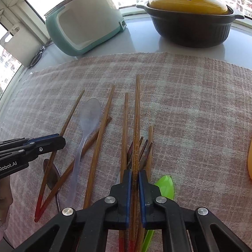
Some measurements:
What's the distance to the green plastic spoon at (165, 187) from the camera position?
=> approximately 0.118 meters
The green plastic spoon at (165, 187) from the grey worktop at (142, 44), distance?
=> approximately 0.249 meters
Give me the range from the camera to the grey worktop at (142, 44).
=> approximately 0.232 meters
